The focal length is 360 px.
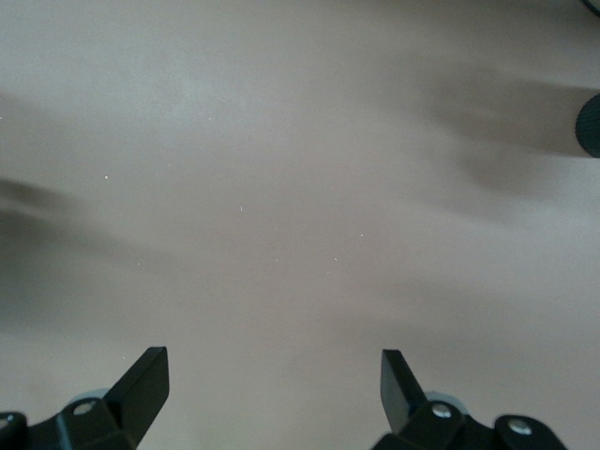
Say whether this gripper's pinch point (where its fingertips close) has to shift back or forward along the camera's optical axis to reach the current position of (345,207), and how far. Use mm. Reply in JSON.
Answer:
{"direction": "forward", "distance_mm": 398}

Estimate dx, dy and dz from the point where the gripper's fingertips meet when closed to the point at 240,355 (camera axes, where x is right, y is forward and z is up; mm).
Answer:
(-94, 450, -160)

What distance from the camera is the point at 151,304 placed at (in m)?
0.606

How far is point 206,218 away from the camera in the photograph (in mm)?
577

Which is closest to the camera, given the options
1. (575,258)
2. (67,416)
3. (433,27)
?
(67,416)

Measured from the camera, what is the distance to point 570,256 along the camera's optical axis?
555 mm

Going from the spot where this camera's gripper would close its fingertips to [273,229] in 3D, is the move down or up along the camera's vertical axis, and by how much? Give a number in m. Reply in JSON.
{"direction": "up", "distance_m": 0.055}

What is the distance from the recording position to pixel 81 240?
1.949 ft

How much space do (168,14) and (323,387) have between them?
0.637 meters

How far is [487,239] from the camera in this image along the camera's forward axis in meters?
0.558

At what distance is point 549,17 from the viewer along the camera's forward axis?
503mm

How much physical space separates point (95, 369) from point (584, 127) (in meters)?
0.865

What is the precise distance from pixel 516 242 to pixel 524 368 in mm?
214

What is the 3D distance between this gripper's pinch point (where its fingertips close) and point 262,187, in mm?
420

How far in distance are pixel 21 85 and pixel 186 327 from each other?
18.13 inches

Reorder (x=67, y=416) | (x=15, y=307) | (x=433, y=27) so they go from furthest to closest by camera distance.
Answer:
(x=15, y=307) → (x=433, y=27) → (x=67, y=416)

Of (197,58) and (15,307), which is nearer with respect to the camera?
(197,58)

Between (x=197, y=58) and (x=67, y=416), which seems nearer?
(x=67, y=416)

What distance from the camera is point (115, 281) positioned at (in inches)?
23.75

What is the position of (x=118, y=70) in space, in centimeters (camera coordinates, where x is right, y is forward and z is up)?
(-27.9, 54.6, 23.7)

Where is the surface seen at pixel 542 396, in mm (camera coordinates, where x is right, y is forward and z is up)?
(397, 594, -281)

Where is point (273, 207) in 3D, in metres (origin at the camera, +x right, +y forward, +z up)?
(-0.045, 0.568, 0.029)

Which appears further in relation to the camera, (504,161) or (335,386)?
(335,386)

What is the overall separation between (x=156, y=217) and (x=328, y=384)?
1.308 ft

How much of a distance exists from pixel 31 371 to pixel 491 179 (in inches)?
33.07

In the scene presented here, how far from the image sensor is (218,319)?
60.5 cm

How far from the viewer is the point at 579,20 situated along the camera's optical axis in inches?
19.76
